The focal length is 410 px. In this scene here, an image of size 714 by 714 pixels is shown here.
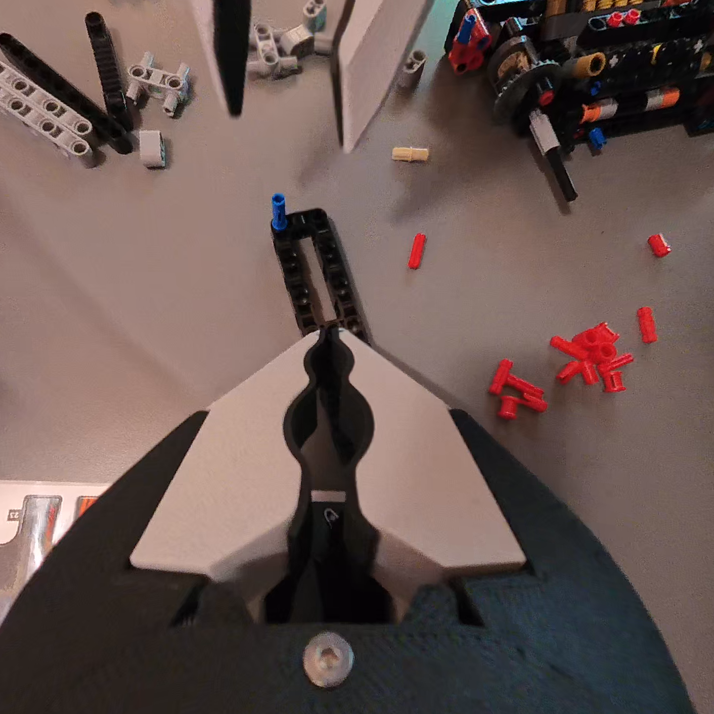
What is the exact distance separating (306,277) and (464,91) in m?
0.125

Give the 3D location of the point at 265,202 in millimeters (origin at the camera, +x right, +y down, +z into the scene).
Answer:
(-41, -66, 175)

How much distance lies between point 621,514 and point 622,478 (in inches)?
0.54

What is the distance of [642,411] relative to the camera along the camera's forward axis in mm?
176

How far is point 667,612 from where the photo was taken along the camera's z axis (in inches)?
6.12

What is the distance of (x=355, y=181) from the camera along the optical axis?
184 millimetres

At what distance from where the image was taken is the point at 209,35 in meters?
0.110

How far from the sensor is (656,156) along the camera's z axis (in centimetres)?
21.3

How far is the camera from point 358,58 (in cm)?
10.2

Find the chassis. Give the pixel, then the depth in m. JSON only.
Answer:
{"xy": [644, 48], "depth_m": 0.180}

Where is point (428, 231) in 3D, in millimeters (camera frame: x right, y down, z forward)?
(30, -54, 183)

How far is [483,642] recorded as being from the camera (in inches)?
1.97

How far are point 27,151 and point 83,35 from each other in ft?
0.209

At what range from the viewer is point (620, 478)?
16.7 centimetres

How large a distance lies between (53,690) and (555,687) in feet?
0.196

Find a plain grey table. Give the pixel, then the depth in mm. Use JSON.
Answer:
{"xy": [56, 310], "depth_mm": 149}
